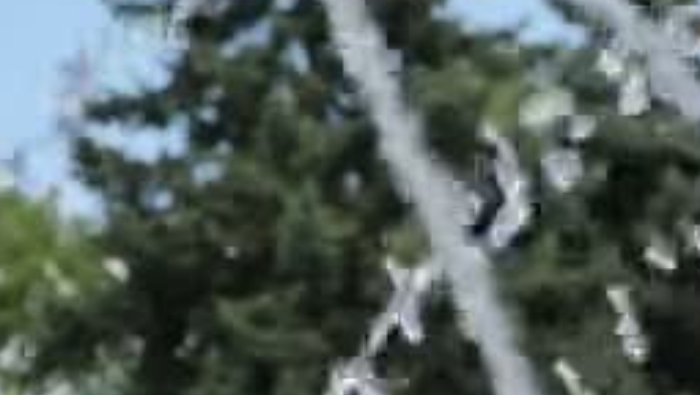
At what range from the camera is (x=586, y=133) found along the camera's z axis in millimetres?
28546

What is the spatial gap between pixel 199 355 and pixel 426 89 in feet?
10.1

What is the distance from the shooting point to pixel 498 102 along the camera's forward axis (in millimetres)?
26450

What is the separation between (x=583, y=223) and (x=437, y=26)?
7.85 feet

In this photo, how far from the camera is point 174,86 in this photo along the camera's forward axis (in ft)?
90.6

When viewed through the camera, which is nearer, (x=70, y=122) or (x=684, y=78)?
(x=684, y=78)

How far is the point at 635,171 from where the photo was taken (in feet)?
97.2

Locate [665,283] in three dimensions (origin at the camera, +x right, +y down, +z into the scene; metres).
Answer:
(3.02, 0.82, 28.45)

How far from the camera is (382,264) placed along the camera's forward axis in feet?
82.7

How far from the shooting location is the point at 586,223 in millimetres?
28314

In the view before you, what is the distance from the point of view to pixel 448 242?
468cm

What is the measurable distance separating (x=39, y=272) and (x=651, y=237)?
753 cm

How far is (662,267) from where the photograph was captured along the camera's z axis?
28.4 metres

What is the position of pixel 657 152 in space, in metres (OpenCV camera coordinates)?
(2.98, -0.44, 28.87)

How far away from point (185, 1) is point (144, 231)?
311 cm

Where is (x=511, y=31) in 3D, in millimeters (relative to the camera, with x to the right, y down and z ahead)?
(1562, -1602, 28843)

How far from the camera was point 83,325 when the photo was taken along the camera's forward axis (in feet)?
88.2

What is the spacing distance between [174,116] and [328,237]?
3.33 meters

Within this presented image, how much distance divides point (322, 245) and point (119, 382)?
4.35 metres

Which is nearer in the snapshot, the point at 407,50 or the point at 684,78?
the point at 684,78

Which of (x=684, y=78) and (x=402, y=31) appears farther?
(x=402, y=31)
